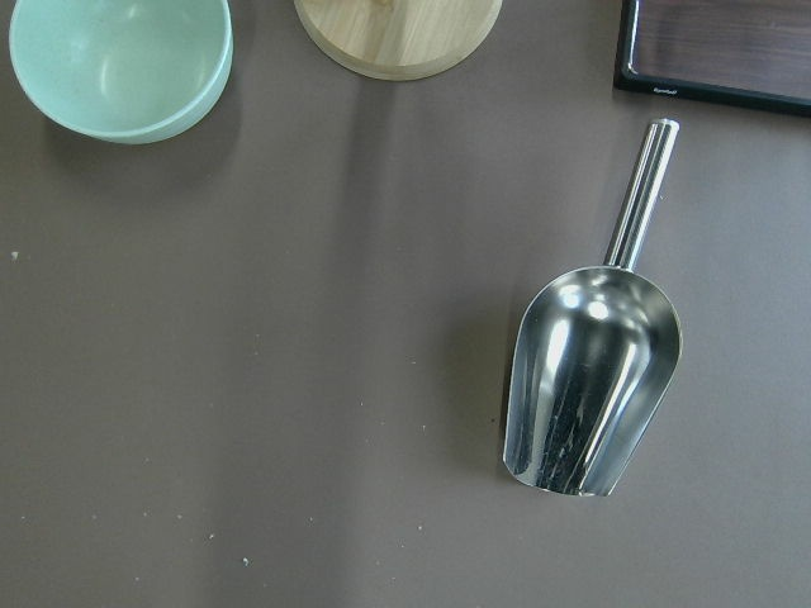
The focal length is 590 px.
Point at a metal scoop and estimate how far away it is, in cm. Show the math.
Location: (598, 347)
Edges: (555, 280), (680, 342)
Apparent span = √((680 − 555)² + (342 − 280)²) = 140 px
Physical span ≈ 8.3 cm
Distance = focal length × physical span ÷ apparent span = 590 × 8.3 ÷ 140 = 35.0 cm
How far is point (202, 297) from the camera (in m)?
0.39
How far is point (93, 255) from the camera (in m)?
0.40
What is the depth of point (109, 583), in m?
0.37
